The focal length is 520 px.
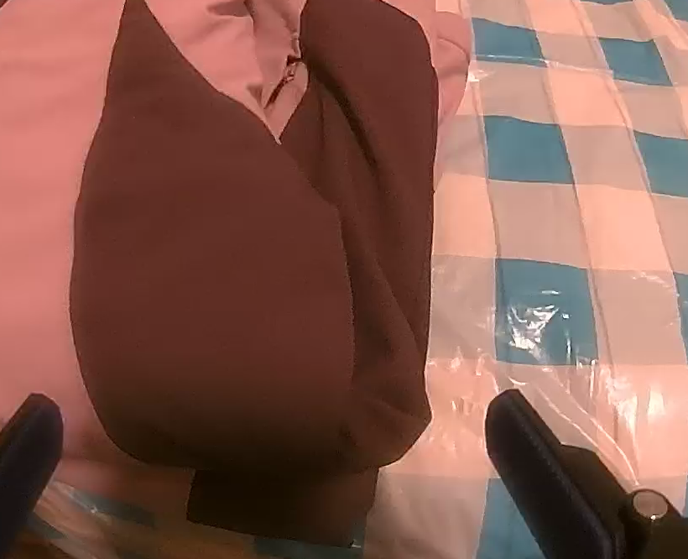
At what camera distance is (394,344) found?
0.491ft

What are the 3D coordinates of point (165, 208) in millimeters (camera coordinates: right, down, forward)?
(-52, -21, 145)

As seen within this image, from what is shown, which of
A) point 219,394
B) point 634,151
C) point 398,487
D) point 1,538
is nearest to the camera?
point 1,538

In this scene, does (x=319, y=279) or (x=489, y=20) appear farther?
(x=489, y=20)

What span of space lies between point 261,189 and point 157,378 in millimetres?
63

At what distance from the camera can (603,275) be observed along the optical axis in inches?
10.51

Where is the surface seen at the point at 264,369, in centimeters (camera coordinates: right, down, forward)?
(-2.0, 2.4, 13.3)

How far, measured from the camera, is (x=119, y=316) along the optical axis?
0.441 ft

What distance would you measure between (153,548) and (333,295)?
217 mm

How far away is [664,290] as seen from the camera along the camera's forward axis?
25.9cm

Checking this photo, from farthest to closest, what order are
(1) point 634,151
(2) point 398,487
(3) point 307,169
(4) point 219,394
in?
(1) point 634,151 → (2) point 398,487 → (3) point 307,169 → (4) point 219,394

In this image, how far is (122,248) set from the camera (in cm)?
14.1

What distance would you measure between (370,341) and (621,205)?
0.740 feet

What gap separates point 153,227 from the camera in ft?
0.469

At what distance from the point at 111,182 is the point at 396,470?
0.577 ft

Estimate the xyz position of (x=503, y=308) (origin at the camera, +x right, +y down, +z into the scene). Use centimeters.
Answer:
(8.4, 1.6, 26.3)

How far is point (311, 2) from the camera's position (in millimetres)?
217

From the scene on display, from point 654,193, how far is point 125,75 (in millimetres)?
310

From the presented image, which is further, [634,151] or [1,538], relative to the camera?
[634,151]

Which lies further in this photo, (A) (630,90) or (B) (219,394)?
(A) (630,90)

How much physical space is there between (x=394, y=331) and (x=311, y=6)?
0.517 ft

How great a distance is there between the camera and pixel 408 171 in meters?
0.184

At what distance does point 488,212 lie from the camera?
29.1 centimetres
